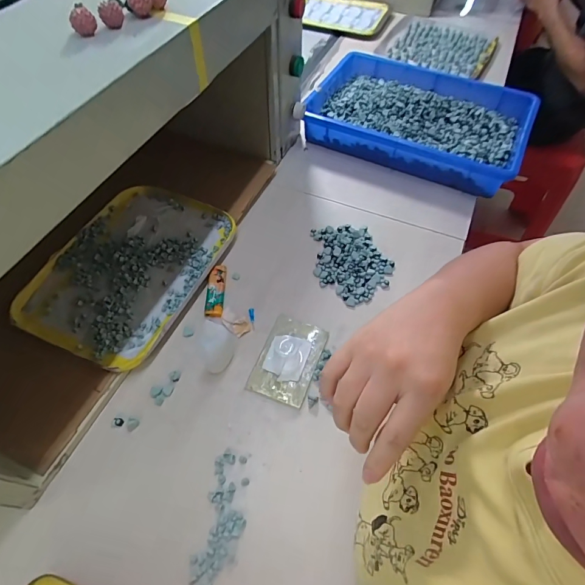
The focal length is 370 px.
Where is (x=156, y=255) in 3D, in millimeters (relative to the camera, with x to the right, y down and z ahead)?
(-190, -52, 521)

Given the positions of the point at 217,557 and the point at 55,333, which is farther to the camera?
the point at 55,333

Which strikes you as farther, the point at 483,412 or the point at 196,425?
the point at 196,425

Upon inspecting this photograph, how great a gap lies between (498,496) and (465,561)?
0.042m

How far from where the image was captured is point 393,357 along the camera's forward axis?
0.822ft

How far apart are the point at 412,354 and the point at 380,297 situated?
0.266 meters

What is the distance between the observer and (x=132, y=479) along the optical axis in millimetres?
389

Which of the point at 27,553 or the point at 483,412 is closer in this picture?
the point at 483,412

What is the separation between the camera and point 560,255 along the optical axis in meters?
0.320

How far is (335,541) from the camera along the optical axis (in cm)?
35.3

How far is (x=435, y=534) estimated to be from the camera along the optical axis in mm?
252

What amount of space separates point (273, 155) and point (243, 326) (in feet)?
1.079

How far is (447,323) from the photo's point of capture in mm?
283

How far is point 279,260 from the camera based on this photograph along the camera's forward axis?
554 mm

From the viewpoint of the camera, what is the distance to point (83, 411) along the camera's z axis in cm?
40.9

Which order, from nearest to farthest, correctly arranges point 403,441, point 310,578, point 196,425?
1. point 403,441
2. point 310,578
3. point 196,425

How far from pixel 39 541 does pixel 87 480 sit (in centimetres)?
5.9

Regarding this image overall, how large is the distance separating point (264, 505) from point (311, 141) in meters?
0.600

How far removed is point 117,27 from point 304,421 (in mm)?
423

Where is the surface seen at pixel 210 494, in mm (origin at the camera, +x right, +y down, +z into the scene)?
(-82, 202, 372)

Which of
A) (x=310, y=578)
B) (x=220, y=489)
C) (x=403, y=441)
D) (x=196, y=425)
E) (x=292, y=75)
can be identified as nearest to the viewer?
(x=403, y=441)

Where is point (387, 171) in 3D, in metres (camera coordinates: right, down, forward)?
(0.168, -0.215, 0.658)

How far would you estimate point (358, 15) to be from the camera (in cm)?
99.5
